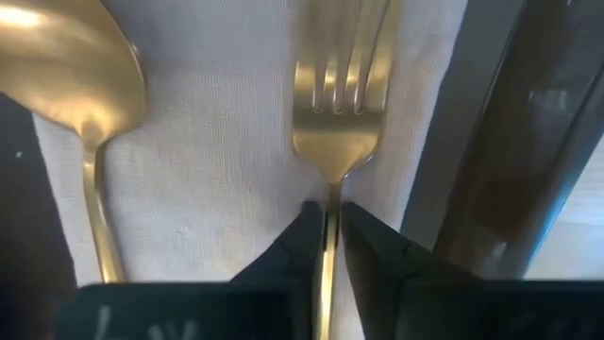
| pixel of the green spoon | not found |
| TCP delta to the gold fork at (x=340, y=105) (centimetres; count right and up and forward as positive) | [0, 4, -1] |
